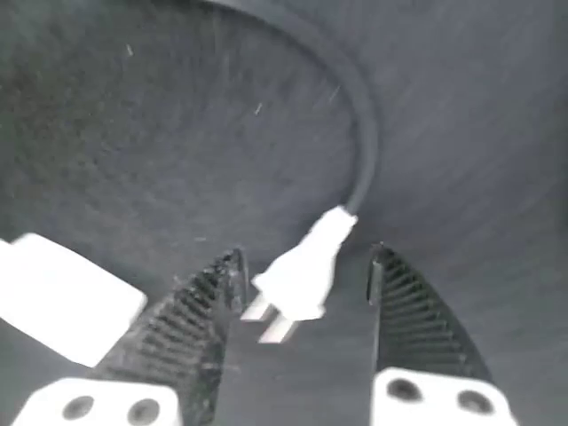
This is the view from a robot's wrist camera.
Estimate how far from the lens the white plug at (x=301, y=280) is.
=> 14.0 cm
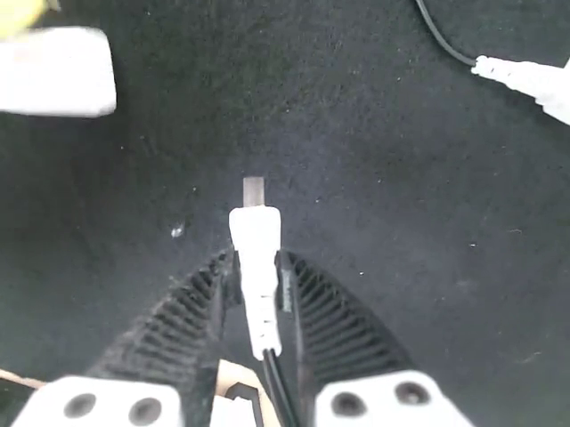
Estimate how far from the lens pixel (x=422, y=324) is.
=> 21.9 cm
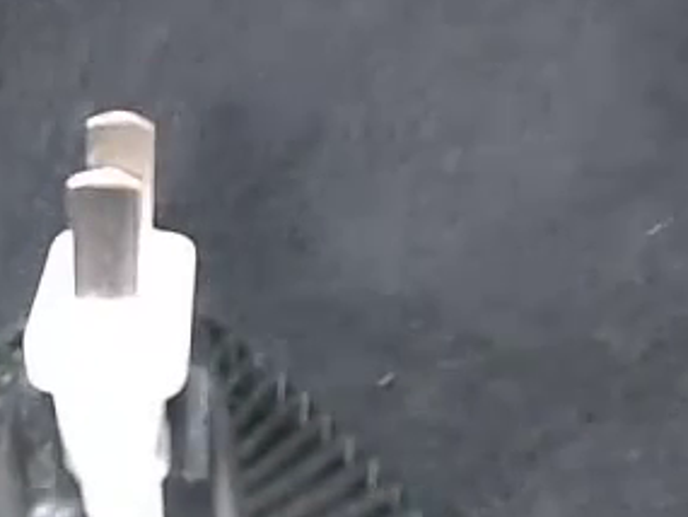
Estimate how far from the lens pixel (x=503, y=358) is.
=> 13.5 cm
